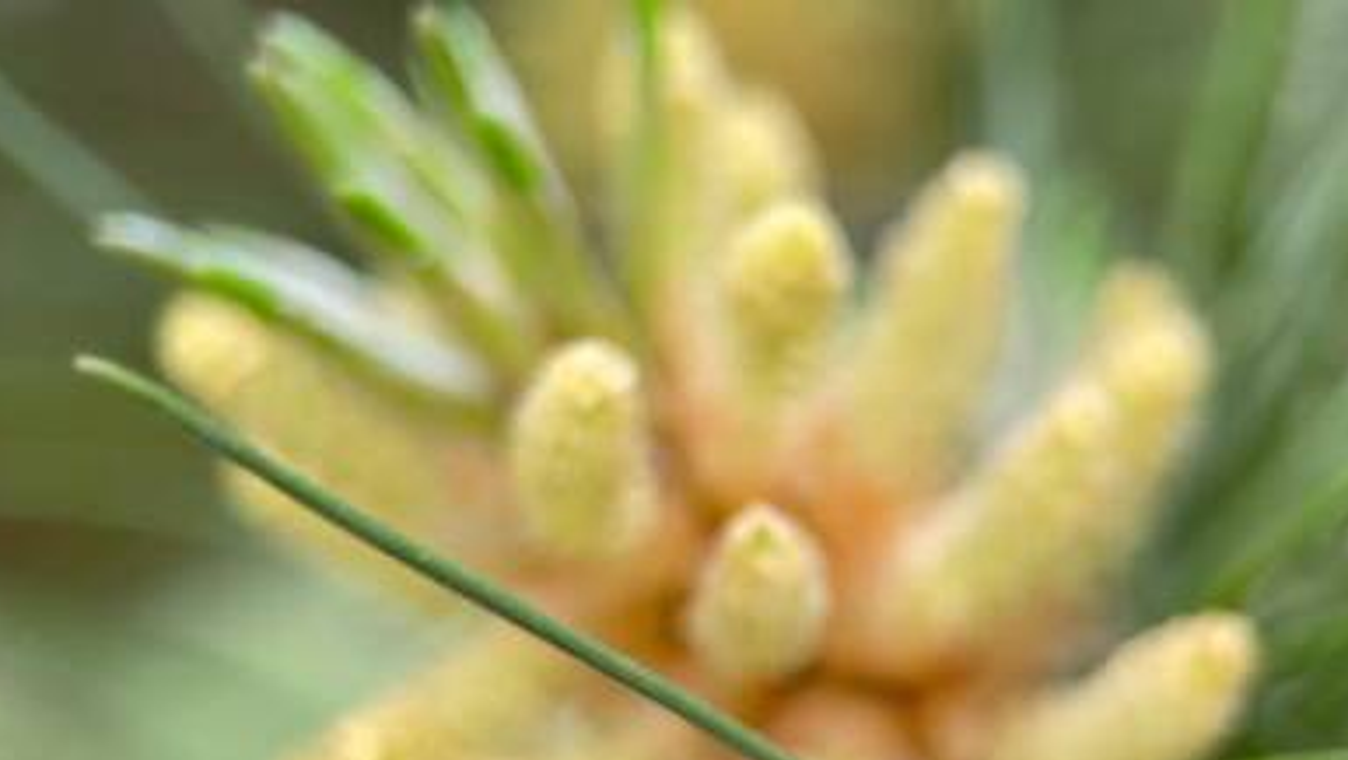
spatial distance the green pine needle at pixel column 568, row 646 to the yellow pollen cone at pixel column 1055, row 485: 4 cm
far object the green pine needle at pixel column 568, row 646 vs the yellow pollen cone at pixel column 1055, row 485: the yellow pollen cone
